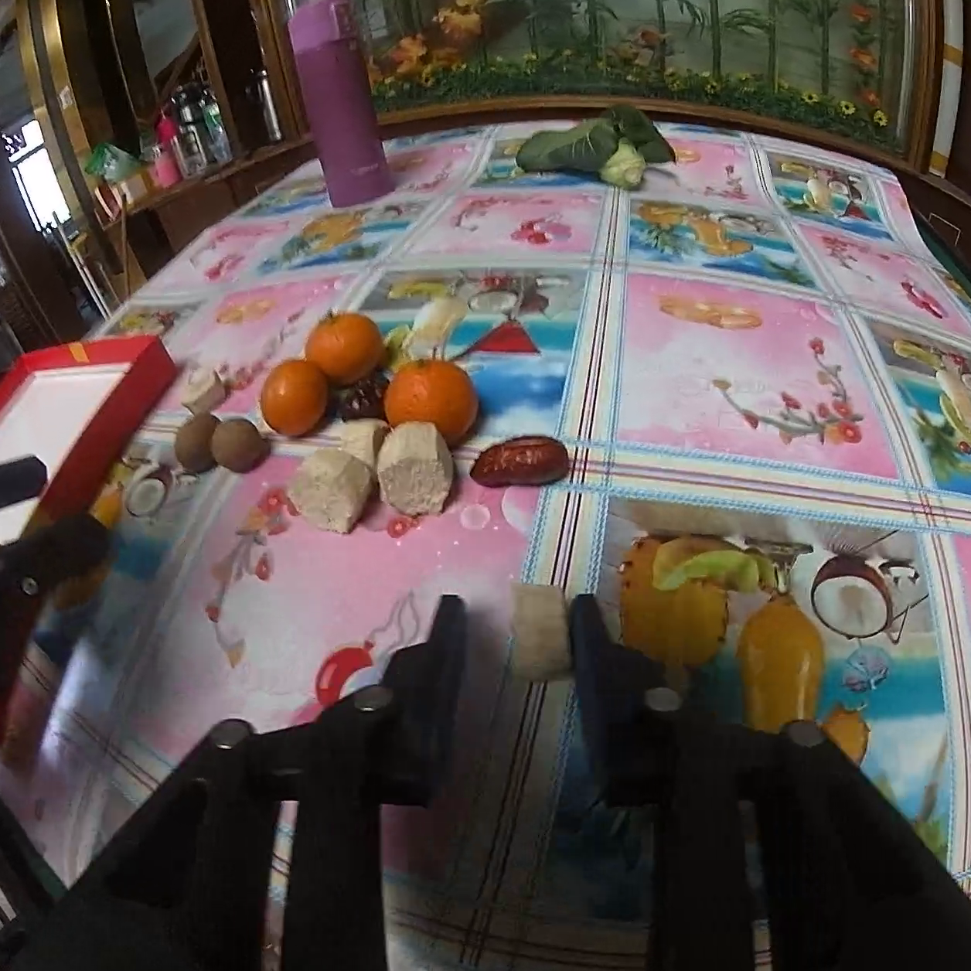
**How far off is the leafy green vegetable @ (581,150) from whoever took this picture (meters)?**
Roughly 0.340 meters from the viewpoint.

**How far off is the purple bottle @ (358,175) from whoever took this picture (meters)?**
Roughly 0.360 meters from the viewpoint.

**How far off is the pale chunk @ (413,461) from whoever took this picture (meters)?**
Roughly 0.144 meters from the viewpoint.

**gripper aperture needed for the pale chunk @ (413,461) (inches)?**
0.9 inches, roughly.

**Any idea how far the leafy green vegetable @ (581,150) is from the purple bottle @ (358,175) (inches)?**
~8.2 inches

